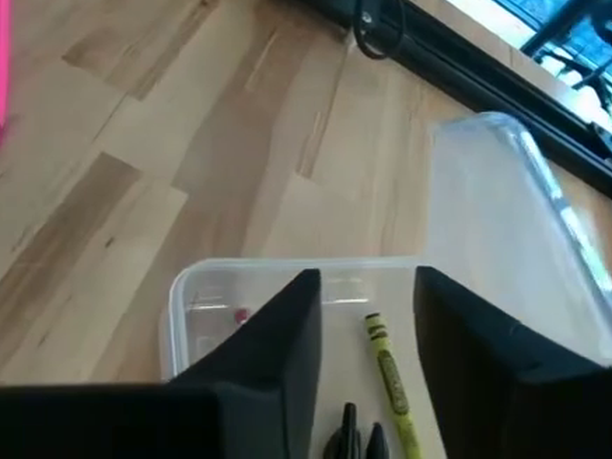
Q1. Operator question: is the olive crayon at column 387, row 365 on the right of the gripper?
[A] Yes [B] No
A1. A

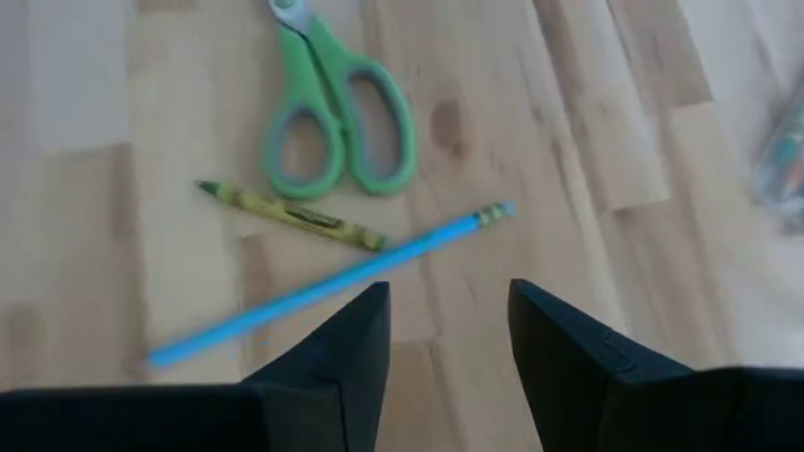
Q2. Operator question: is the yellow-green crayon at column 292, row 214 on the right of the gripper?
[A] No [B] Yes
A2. A

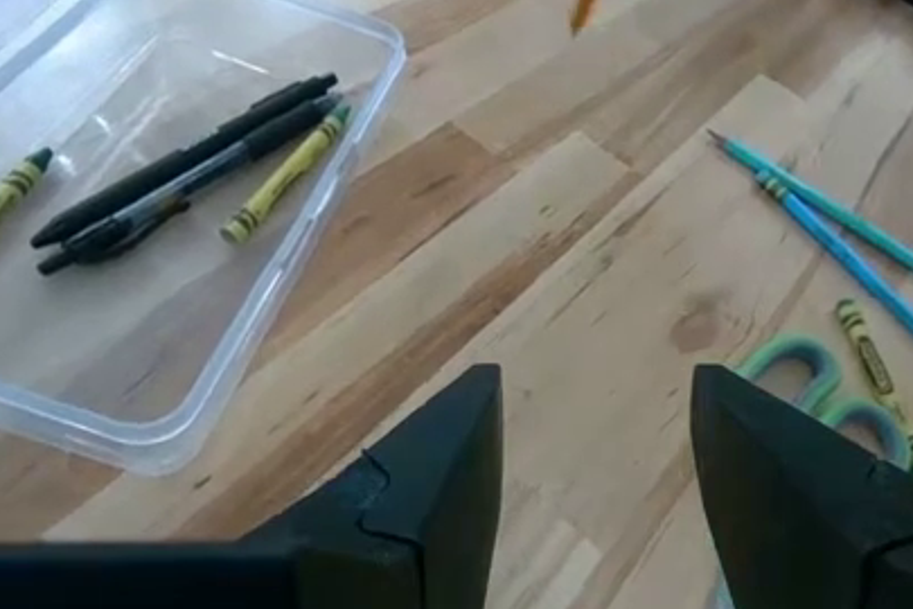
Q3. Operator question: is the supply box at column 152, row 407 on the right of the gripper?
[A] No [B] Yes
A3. A

